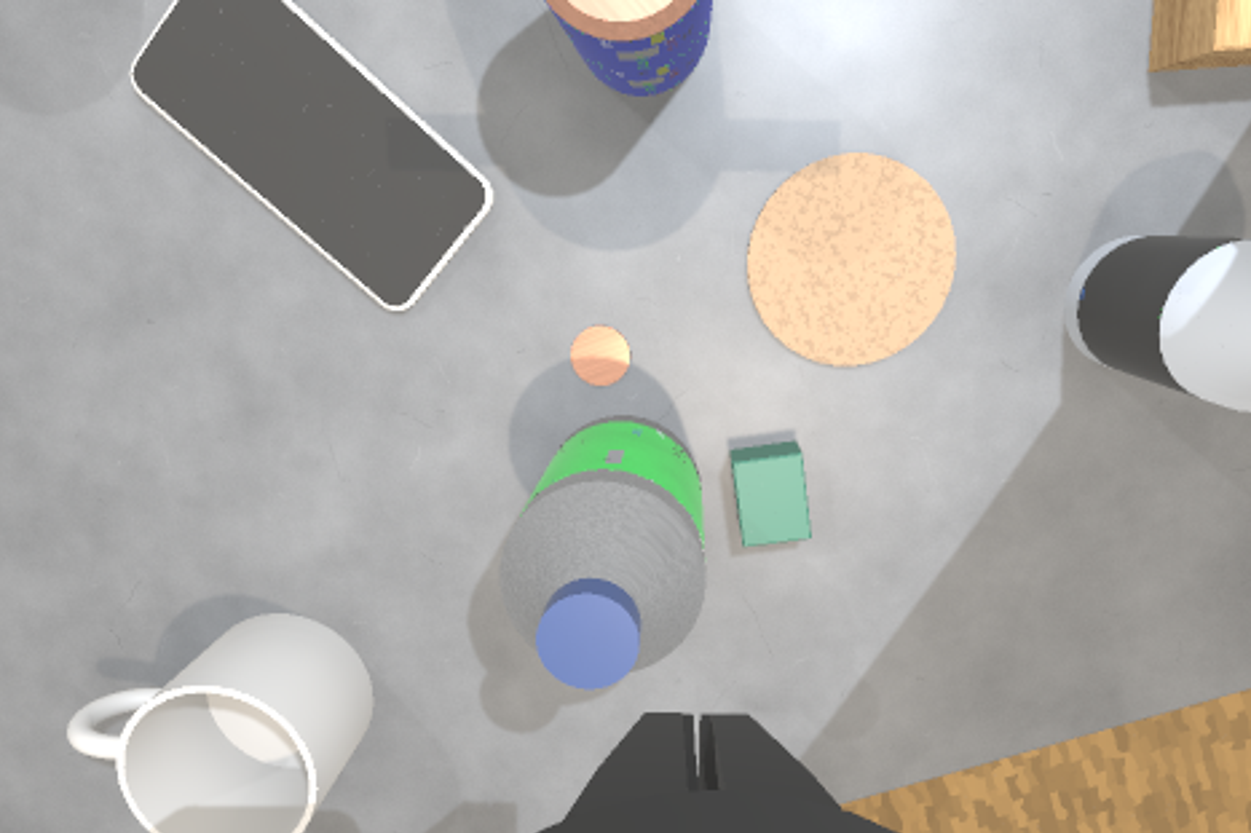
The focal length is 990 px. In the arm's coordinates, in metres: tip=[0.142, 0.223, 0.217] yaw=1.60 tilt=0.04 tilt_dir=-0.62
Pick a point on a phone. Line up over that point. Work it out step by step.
Phone: at (314, 140)
Going straight down, the gripper lands at: (690, 408)
Gap right in the picture ≈ -0.155 m
Gap up in the picture ≈ 0.109 m
Picture right, in the arm's axes = (cos(yaw), sin(yaw)) = (cos(1.60), sin(1.60)) = (-0.029, 1.000)
Picture up, in the arm's axes = (-sin(yaw), cos(yaw)) = (-1.000, -0.029)
Move = gap right × picture right + gap up × picture up = -0.155 × (-0.029, 1.000) + 0.109 × (-1.000, -0.029) = (-0.105, -0.158) m
New position = tip + move = (0.142, 0.223) + (-0.105, -0.158) = (0.037, 0.065) m
Distance to move = √((-0.105)² + (-0.158)²) = 0.190 m
Lined up already (within 0.02 m)? 0.190 ≥ 0.02, so no
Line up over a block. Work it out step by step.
Block: at (770, 494)
Going straight down, the gripper lands at: (690, 408)
Gap right in the picture ≈ 0.034 m
Gap up in the picture ≈ -0.031 m
Picture right, in the arm's axes = (cos(yaw), sin(yaw)) = (cos(1.60), sin(1.60)) = (-0.029, 1.000)
Picture up, in the arm's axes = (-sin(yaw), cos(yaw)) = (-1.000, -0.029)
Move = gap right × picture right + gap up × picture up = 0.034 × (-0.029, 1.000) + (-0.031) × (-1.000, -0.029) = (0.030, 0.035) m
New position = tip + move = (0.142, 0.223) + (0.030, 0.035) = (0.172, 0.258) m
Distance to move = √(0.030² + 0.035²) = 0.046 m
Lined up already (within 0.02 m)? 0.046 ≥ 0.02, so no
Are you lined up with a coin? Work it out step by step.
Coin: at (601, 354)
Going straight down, the gripper lands at: (690, 408)
Gap right in the picture ≈ -0.038 m
Gap up in the picture ≈ 0.023 m
Picture right, in the arm's axes = (cos(yaw), sin(yaw)) = (cos(1.60), sin(1.60)) = (-0.029, 1.000)
Picture up, in the arm's axes = (-sin(yaw), cos(yaw)) = (-1.000, -0.029)
Move = gap right × picture right + gap up × picture up = -0.038 × (-0.029, 1.000) + 0.023 × (-1.000, -0.029) = (-0.022, -0.039) m
New position = tip + move = (0.142, 0.223) + (-0.022, -0.039) = (0.120, 0.184) m
Distance to move = √((-0.022)² + (-0.039)²) = 0.045 m
Lined up (within 0.02 m)? 0.045 ≥ 0.02, so no
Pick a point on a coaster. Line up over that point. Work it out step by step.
Coaster: at (850, 258)
Going straight down, the gripper lands at: (690, 408)
Gap right in the picture ≈ 0.065 m
Gap up in the picture ≈ 0.065 m
Picture right, in the arm's axes = (cos(yaw), sin(yaw)) = (cos(1.60), sin(1.60)) = (-0.029, 1.000)
Picture up, in the arm's axes = (-sin(yaw), cos(yaw)) = (-1.000, -0.029)
Move = gap right × picture right + gap up × picture up = 0.065 × (-0.029, 1.000) + 0.065 × (-1.000, -0.029) = (-0.067, 0.063) m
New position = tip + move = (0.142, 0.223) + (-0.067, 0.063) = (0.075, 0.286) m
Distance to move = √((-0.067)² + 0.063²) = 0.092 m
Lined up already (within 0.02 m)? 0.092 ≥ 0.02, so no
